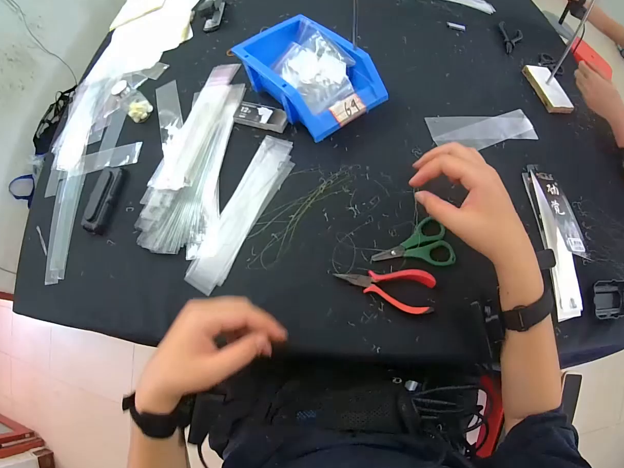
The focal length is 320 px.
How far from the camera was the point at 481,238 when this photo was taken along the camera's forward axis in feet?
0.89

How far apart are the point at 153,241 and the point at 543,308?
0.46 m

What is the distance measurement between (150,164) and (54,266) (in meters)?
0.23

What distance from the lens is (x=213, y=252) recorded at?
36.9 centimetres

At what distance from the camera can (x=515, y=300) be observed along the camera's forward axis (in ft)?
0.85

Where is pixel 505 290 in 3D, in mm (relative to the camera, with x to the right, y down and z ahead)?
(196, 49, 272)

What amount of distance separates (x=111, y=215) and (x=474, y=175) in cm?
46.8

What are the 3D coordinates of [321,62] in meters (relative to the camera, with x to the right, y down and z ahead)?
(0.017, -0.232, 0.382)

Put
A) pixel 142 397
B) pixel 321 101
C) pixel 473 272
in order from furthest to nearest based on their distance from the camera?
pixel 321 101, pixel 473 272, pixel 142 397

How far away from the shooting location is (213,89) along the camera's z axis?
449mm

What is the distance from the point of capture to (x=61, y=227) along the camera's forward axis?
40.0 cm

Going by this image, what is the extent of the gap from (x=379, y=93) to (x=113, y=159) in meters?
0.41

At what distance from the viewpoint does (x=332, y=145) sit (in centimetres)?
40.6

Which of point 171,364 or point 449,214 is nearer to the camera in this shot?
point 171,364

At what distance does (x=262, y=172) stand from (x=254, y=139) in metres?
0.06

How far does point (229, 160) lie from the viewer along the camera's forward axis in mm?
412

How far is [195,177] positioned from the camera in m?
0.39

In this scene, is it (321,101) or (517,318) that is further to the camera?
(321,101)

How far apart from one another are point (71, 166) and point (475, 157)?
0.60m

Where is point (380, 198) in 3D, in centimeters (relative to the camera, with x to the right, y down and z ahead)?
(8.3, -4.4, 37.8)

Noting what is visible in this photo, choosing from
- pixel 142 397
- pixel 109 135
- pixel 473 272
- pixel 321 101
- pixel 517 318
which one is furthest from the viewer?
pixel 109 135

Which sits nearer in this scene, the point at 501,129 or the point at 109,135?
the point at 501,129

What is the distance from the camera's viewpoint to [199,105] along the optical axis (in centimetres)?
43.7
